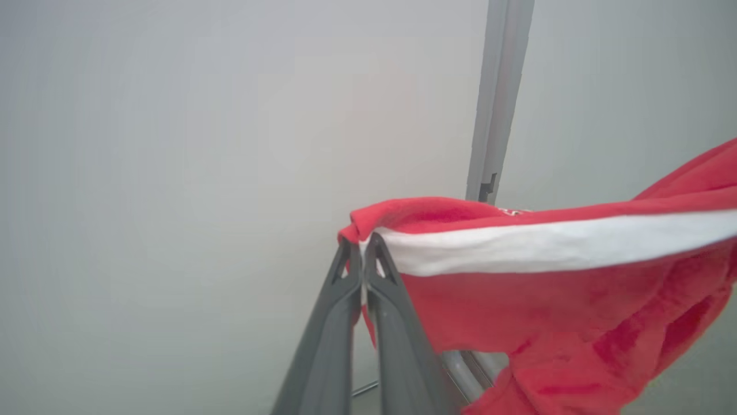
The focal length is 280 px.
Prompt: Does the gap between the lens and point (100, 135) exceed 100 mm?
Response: yes

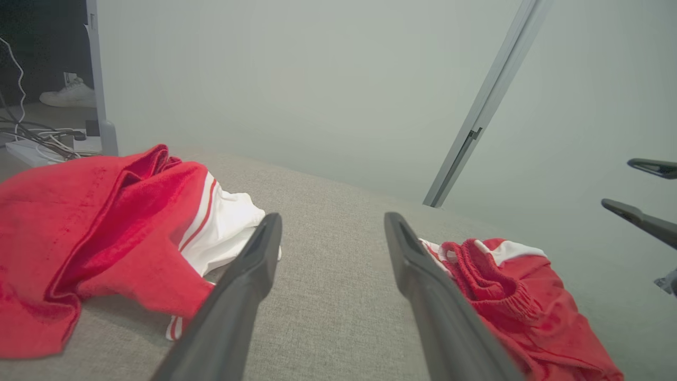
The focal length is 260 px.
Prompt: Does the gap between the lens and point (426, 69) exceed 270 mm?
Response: yes

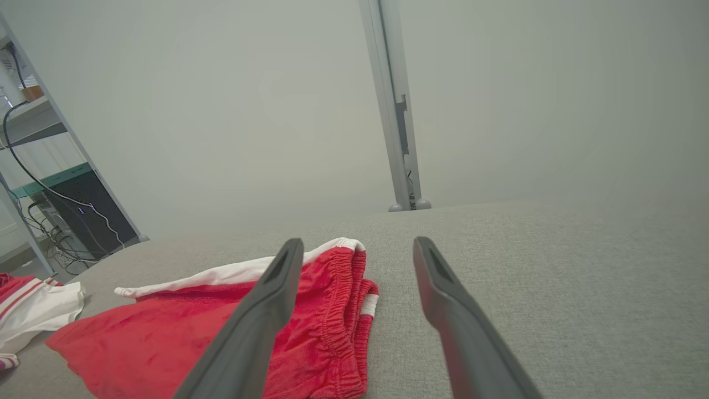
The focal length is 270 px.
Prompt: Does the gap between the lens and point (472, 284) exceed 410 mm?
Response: no

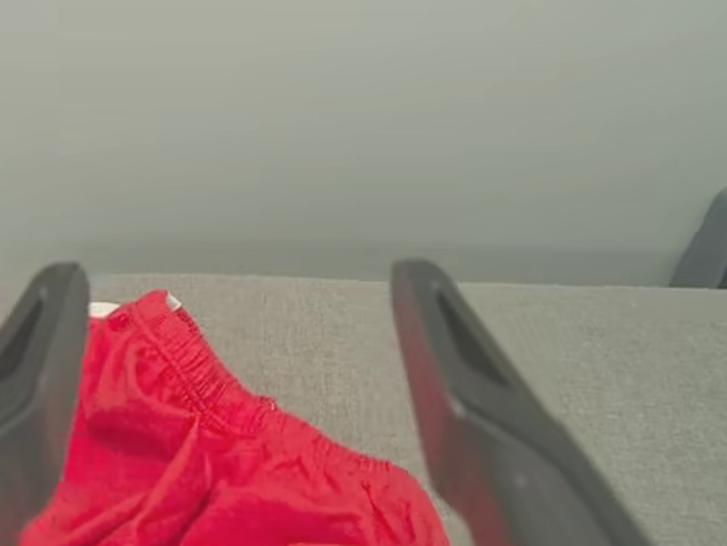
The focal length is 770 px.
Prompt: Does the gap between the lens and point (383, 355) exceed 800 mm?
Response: no

